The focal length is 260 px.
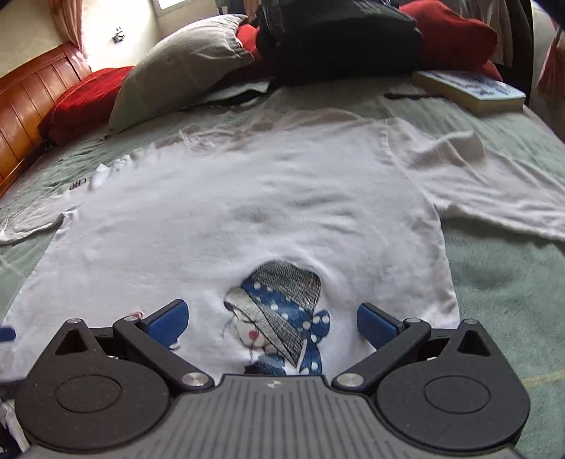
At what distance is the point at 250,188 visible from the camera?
9.68 inches

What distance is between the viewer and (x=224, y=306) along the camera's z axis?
168mm

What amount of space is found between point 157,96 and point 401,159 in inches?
23.21

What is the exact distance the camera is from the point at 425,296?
14.2 centimetres

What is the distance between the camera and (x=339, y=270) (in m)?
0.167

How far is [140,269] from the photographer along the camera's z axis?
0.682 ft

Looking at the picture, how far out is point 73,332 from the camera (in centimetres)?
7.0

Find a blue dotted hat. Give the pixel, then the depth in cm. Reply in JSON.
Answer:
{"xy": [283, 311], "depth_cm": 15.7}

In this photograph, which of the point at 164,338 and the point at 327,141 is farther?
the point at 327,141

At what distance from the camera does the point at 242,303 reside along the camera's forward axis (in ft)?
0.548

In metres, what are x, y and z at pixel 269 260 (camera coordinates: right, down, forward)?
(-0.002, 0.012, 0.185)

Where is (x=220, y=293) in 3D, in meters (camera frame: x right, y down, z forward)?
(-0.036, 0.034, 0.175)

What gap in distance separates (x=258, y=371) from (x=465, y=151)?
0.293 m

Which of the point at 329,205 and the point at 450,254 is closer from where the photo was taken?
the point at 450,254

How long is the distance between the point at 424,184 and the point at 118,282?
284mm

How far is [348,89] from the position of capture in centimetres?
40.9

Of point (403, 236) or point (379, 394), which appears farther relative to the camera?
point (403, 236)

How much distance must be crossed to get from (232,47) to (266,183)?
0.503 metres

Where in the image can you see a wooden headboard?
(25, 102)
